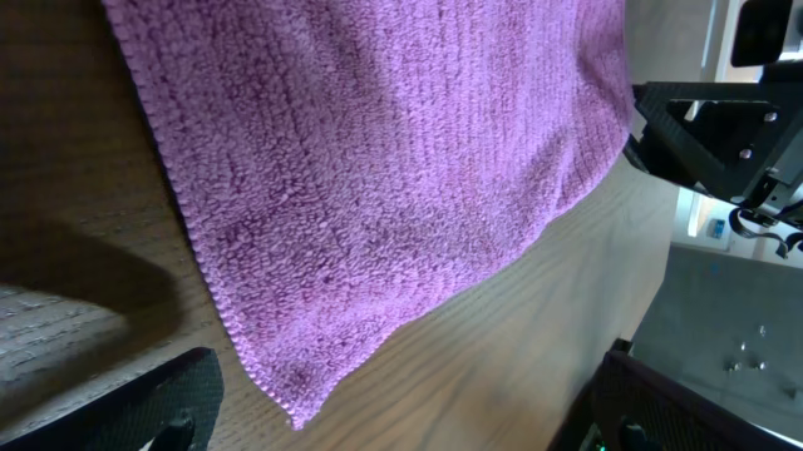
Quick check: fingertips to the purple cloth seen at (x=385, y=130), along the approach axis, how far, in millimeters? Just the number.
72
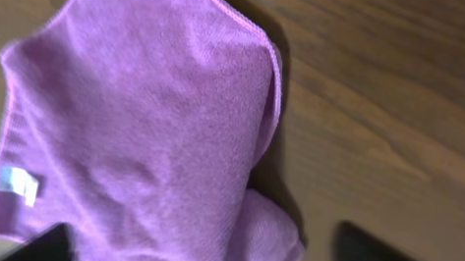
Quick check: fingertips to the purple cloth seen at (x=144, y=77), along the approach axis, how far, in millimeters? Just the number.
152
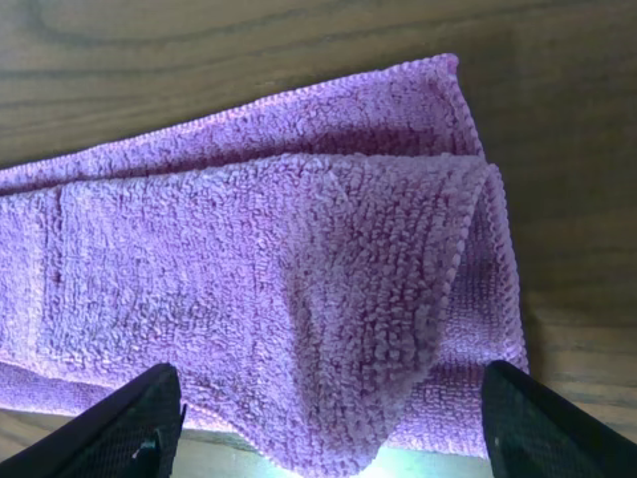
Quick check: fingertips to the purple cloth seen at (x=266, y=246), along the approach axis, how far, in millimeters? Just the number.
41
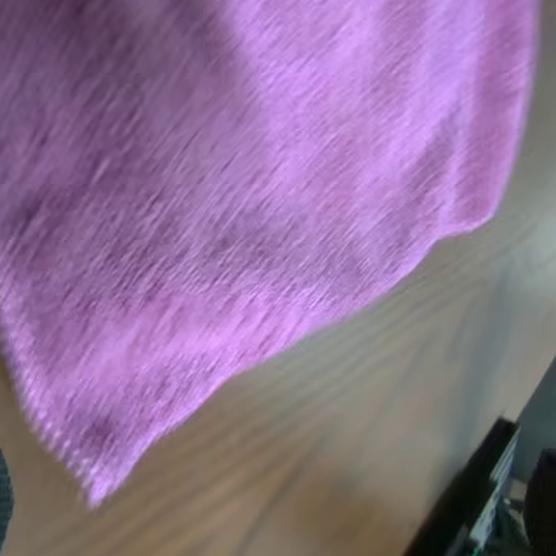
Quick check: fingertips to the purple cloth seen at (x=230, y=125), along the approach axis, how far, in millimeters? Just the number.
77
